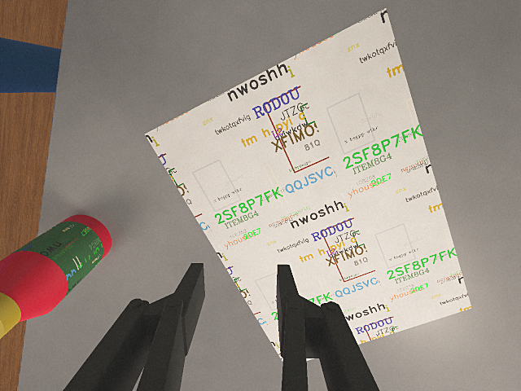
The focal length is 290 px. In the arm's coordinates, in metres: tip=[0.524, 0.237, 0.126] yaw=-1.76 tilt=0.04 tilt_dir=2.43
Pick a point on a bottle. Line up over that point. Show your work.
Bottle: pixel (50, 268)
Where the gripper would land: (252, 200)
Error right in the image ~ -0.143 m
Error up in the image ~ -0.027 m
Image right, in the arm's axes = (cos(yaw), sin(yaw)) = (cos(-1.76), sin(-1.76)) = (-0.188, -0.982)
Image up, in the arm's axes = (-sin(yaw), cos(yaw)) = (0.982, -0.188)
Move = error right * image right + error up * image up = -0.143 * (-0.188, -0.982) + (-0.027) * (0.982, -0.188) = (0.000, 0.146) m
Target = tip + move = (0.524, 0.237) + (0.000, 0.146) = (0.524, 0.383) m
Length of the move = sqrt(0.000**2 + 0.146**2) = 0.146 m
Already lined up (within 0.02 m)? 0.146 >= 0.02, so no
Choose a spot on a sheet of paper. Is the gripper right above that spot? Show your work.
Sheet of paper: pixel (322, 186)
Where the gripper would land: (252, 200)
Error right in the image ~ 0.062 m
Error up in the image ~ 0.015 m
Image right, in the arm's axes = (cos(yaw), sin(yaw)) = (cos(-1.76), sin(-1.76)) = (-0.188, -0.982)
Image up, in the arm's axes = (-sin(yaw), cos(yaw)) = (0.982, -0.188)
Move = error right * image right + error up * image up = 0.062 * (-0.188, -0.982) + 0.015 * (0.982, -0.188) = (0.003, -0.064) m
Target = tip + move = (0.524, 0.237) + (0.003, -0.064) = (0.527, 0.173) m
Length of the move = sqrt(0.003**2 + (-0.064)**2) = 0.064 m
Lined up (within 0.02 m)? 0.064 >= 0.02, so no
